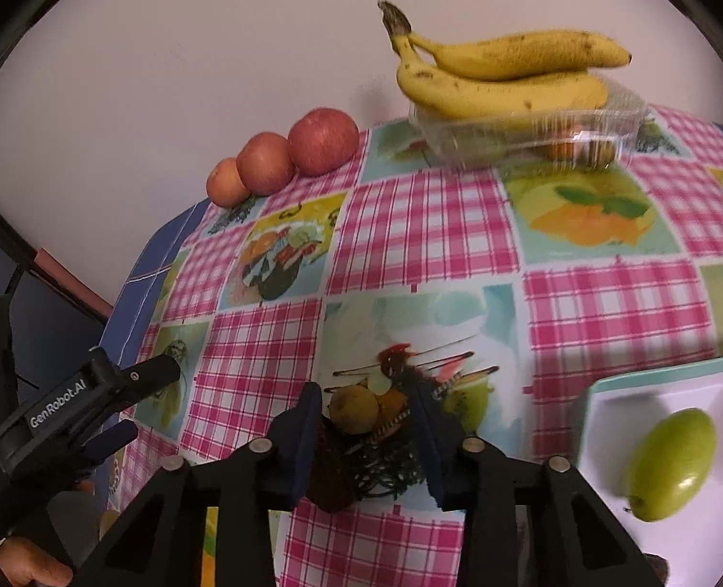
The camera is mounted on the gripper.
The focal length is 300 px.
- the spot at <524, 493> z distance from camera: 0.06 metres
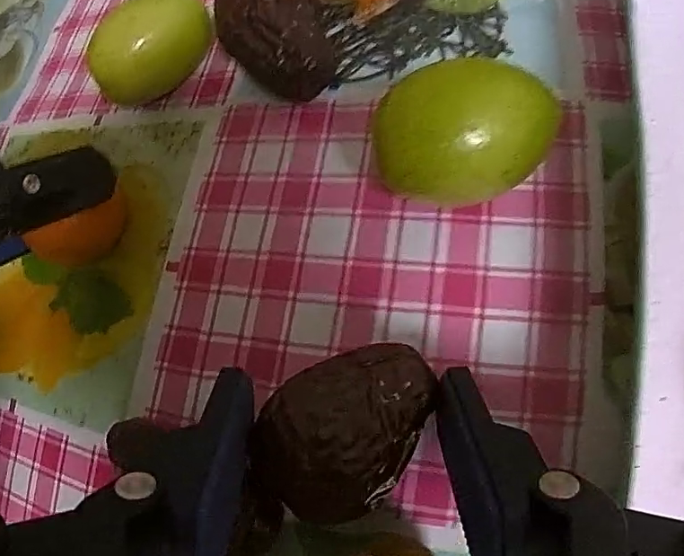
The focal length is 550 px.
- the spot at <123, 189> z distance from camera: 0.19 metres
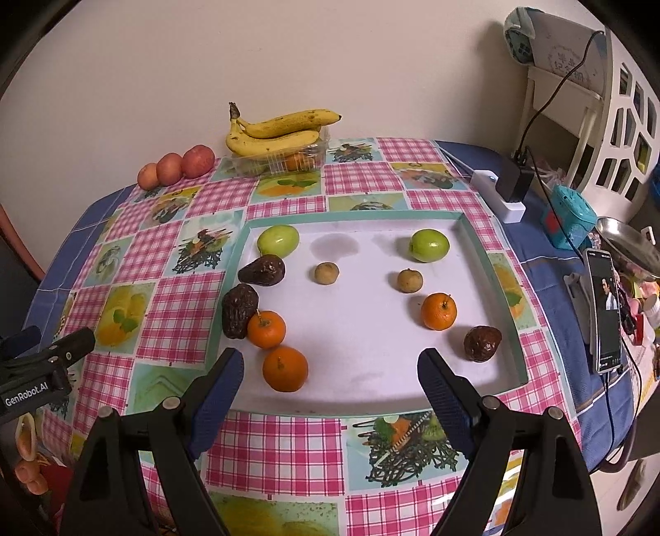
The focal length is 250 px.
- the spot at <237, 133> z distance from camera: 0.39 metres
